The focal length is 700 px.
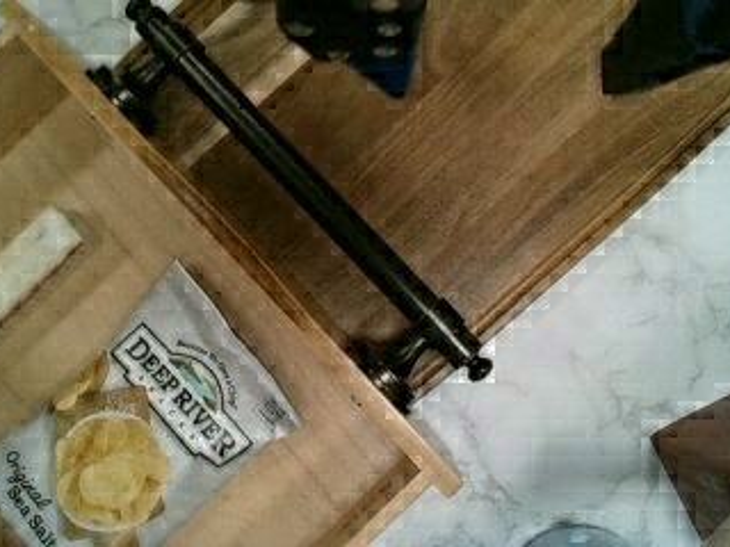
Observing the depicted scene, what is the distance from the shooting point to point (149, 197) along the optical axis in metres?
0.469

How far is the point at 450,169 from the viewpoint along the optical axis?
0.470m

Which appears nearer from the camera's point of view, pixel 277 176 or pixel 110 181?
pixel 277 176

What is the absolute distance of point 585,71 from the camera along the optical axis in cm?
46.6

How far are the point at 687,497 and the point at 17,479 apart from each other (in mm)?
408

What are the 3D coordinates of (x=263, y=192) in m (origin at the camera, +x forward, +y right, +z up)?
(0.477, -0.069, 0.055)

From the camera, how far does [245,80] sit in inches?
18.98

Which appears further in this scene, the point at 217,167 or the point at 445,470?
the point at 217,167

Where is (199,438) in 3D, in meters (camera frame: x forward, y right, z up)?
(0.419, -0.098, -0.098)

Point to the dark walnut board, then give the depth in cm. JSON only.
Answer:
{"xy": [514, 172], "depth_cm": 46.7}

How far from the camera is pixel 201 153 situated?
481mm

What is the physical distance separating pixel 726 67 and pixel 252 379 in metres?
0.367

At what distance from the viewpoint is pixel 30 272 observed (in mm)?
436

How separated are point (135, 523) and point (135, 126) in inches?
9.19

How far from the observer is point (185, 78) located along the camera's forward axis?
41.6 cm

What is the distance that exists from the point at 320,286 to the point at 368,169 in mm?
85

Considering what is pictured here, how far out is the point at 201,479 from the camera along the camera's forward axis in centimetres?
42.6

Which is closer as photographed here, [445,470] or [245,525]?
[445,470]
